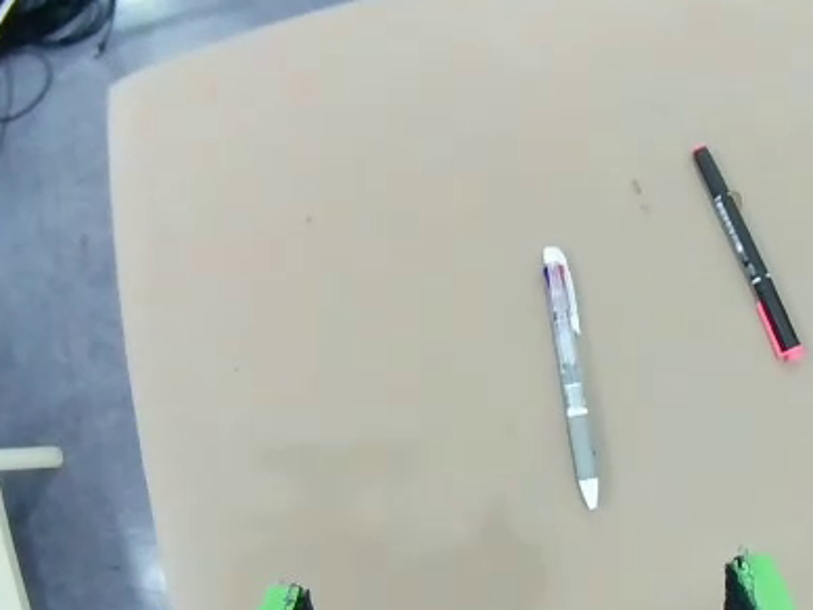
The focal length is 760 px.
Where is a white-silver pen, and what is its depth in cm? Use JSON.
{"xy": [559, 283], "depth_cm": 40.3}
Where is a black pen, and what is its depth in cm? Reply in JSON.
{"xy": [772, 314], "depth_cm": 39.6}
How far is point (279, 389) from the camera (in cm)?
41.7
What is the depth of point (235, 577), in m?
0.408
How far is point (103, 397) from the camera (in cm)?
136.6
